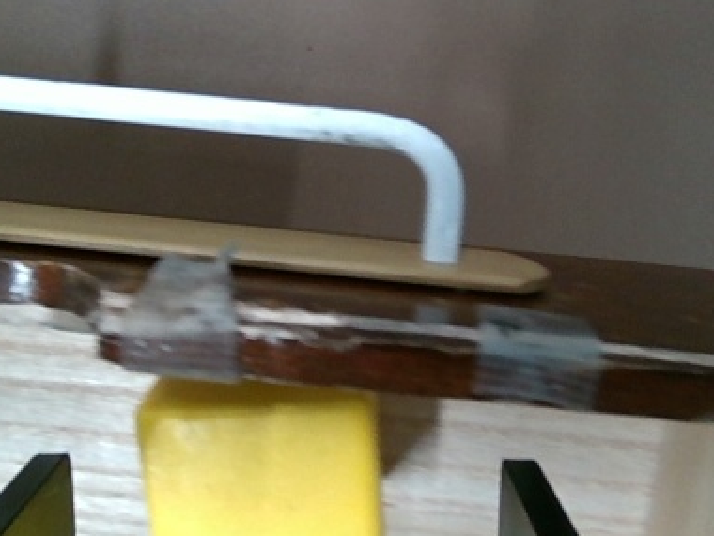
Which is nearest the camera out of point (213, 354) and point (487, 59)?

Point (213, 354)

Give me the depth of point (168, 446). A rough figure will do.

Roughly 15 cm

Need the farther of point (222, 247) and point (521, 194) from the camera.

Point (521, 194)

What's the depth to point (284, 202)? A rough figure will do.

Roughly 30 cm

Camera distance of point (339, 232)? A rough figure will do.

Roughly 30 cm

